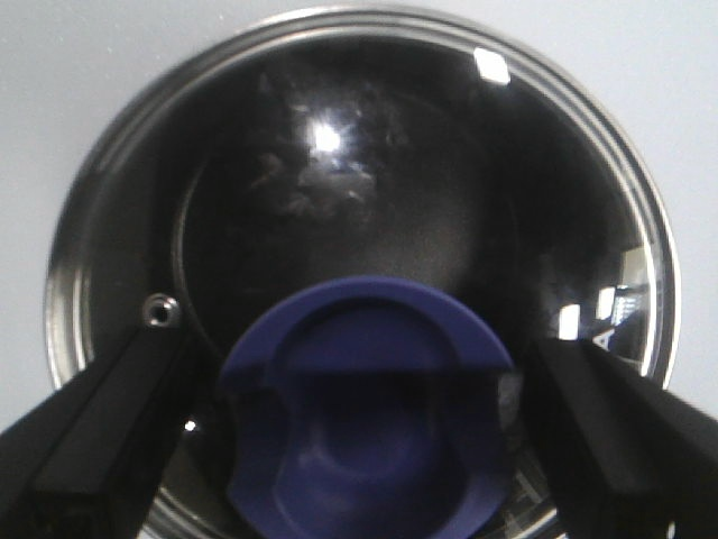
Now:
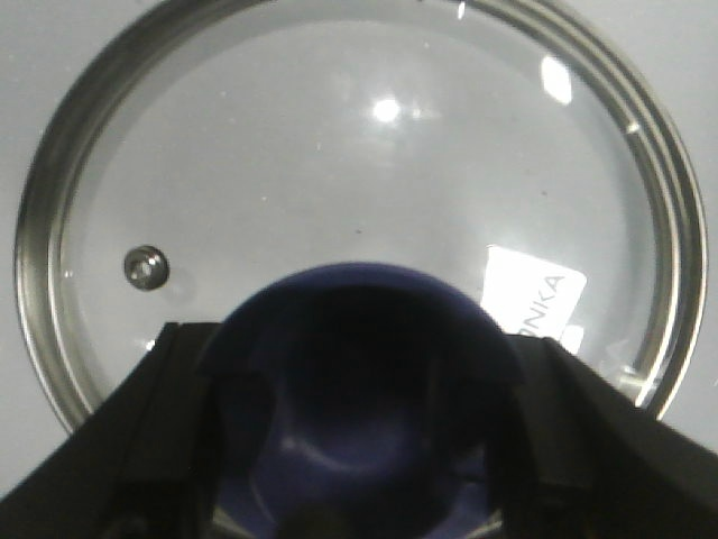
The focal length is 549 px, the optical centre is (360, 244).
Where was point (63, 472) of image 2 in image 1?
on the gripper
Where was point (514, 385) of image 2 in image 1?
on the gripper
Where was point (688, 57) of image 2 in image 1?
[19, 183]
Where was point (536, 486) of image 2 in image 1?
on the gripper
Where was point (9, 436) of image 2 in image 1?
out of view
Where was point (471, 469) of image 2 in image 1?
moved
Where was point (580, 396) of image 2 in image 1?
on the gripper
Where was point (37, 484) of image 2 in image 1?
on the gripper
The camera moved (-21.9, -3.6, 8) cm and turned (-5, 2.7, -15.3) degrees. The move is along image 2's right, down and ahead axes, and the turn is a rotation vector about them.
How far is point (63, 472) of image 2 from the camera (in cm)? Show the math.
In image 1: it moves with the camera, so can't triangulate
Depth: about 7.3 cm
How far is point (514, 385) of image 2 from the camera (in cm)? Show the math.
In image 1: it moves with the camera, so can't triangulate
Depth: about 9.4 cm
